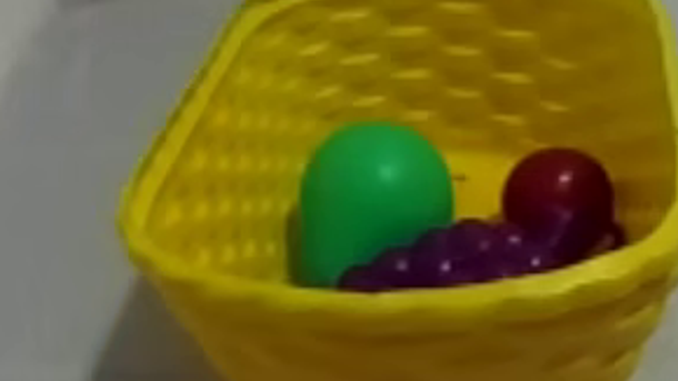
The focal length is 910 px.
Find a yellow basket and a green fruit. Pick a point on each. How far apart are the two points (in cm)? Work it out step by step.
Yellow basket: pixel (496, 50), depth: about 43.9 cm
Green fruit: pixel (375, 199), depth: about 38.2 cm
Offset across the image: about 9.5 cm
Depth offset = 43.9 - 38.2 = 5.7 cm
Total distance = sqrt(offset across the image^2 + depth offset^2) = sqrt(9.5^2 + 5.7^2) = 11.1 cm
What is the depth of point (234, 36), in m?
0.40
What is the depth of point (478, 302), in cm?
24.7
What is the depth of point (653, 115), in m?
0.36
